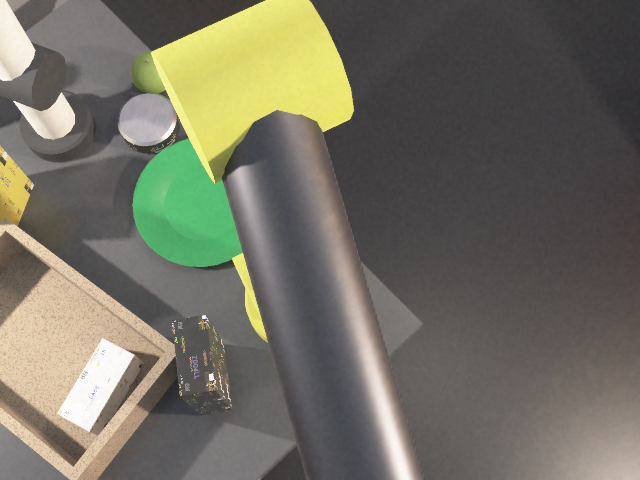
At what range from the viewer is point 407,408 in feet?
6.66

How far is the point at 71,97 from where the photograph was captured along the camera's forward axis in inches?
48.83

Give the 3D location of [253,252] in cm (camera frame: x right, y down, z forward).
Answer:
(-4.7, 0.9, 61.0)

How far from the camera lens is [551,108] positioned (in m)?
2.28

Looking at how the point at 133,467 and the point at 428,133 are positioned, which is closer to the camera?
the point at 133,467

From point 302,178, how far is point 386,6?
1.90 meters

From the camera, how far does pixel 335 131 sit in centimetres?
226.6

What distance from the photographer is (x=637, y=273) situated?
2.12 meters

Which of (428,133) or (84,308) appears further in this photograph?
(428,133)

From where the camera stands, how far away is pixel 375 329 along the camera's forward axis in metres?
0.61

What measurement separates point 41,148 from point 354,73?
1.25m

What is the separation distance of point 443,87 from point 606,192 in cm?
50.3

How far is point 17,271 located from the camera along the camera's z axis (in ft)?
3.90

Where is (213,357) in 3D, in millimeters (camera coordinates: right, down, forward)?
(-124, 137, 1002)

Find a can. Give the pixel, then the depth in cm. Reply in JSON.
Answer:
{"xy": [148, 123], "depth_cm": 122.4}

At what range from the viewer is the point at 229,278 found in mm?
1184

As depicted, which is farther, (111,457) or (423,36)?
(423,36)

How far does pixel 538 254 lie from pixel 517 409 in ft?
1.28
